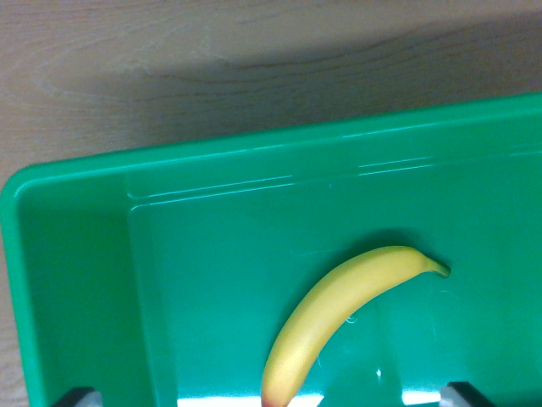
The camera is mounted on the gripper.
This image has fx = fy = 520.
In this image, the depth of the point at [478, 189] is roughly 41.3 cm.
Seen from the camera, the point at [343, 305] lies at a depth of 39.0 cm.
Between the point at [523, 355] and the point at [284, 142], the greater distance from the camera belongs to the point at [523, 355].
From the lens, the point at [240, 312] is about 42.9 cm away.
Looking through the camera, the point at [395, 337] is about 42.4 cm away.
